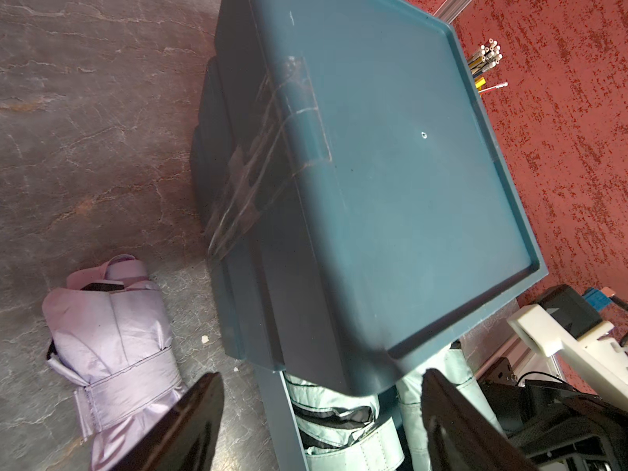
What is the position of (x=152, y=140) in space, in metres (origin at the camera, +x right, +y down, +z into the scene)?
(-0.178, -0.098, 0.296)

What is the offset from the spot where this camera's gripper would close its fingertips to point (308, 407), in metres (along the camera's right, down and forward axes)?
(-0.006, 0.069, 0.100)

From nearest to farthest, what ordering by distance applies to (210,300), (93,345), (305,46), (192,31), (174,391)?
(305,46) → (93,345) → (174,391) → (210,300) → (192,31)

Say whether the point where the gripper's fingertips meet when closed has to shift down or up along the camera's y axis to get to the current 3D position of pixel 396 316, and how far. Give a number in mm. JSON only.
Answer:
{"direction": "up", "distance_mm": 19}

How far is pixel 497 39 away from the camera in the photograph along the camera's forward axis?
0.60 meters

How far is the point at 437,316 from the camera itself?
0.12m

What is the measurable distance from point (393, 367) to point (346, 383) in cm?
1.8

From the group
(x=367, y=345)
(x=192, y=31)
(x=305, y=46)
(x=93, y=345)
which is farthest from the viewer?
(x=192, y=31)

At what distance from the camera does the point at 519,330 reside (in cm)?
20.0

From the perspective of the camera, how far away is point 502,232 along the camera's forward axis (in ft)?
0.58

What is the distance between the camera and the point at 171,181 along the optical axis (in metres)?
0.29

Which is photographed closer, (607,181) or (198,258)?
(198,258)

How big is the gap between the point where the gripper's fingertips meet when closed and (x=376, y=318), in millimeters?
30

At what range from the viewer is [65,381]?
216 millimetres

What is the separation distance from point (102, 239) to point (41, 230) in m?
0.04

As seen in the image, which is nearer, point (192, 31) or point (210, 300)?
point (210, 300)

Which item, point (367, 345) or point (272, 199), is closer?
point (367, 345)

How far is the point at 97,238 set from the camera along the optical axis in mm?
250

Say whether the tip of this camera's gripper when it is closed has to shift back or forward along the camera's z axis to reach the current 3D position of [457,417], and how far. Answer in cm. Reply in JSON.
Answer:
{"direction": "back", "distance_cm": 2.6}

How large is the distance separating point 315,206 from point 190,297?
0.733 feet

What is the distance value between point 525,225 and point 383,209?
0.459 feet

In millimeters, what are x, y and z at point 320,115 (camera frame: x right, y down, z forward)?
(3, -50, 117)

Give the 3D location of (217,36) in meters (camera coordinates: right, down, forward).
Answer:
(-0.061, -0.118, 0.168)

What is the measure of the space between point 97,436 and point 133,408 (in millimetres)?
24

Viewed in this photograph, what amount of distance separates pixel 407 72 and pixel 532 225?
636 millimetres

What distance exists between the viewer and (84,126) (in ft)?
0.88

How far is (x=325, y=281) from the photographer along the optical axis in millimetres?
99
